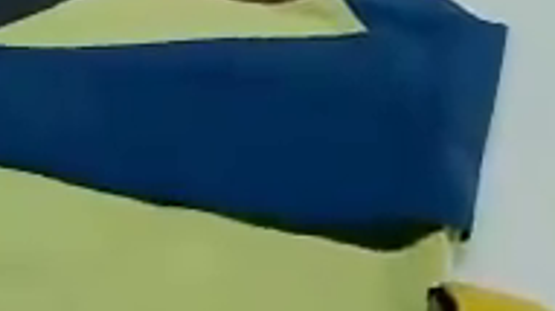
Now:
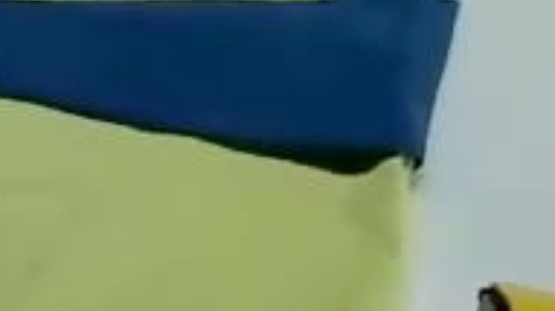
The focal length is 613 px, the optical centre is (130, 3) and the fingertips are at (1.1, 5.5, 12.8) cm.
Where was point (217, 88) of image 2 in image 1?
[238, 150]
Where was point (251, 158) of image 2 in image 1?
[275, 234]
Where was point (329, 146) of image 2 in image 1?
[363, 218]
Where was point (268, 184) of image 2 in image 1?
[294, 265]
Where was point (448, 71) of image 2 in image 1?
[497, 114]
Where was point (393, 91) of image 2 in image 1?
[436, 145]
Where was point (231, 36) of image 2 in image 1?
[252, 84]
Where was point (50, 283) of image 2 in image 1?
out of view
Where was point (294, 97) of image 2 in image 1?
[325, 158]
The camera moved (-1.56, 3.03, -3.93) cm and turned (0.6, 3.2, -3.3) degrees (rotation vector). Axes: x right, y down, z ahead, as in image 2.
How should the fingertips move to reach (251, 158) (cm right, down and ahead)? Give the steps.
In image 1: (275, 234)
Lens distortion: too large to triangulate
Estimated depth ≈ 28.9 cm
Right of the camera ≈ 5.9 cm
Down from the camera ≈ 7.6 cm
From the fingertips = (right, down, depth) - fingertips = (5.9, 7.6, 28.9) - (1.1, 5.5, 12.8) = (4.8, 2.1, 16.1) cm
Between the fingers? no
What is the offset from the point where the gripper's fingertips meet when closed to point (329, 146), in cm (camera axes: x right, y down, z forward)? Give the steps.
In image 1: (363, 218)
Lens distortion: too large to triangulate
Estimated depth ≈ 28.1 cm
Right of the camera ≈ 9.7 cm
Down from the camera ≈ 6.9 cm
From the fingertips = (right, down, depth) - fingertips = (9.7, 6.9, 28.1) - (1.1, 5.5, 12.8) = (8.6, 1.4, 15.3) cm
Between the fingers? no
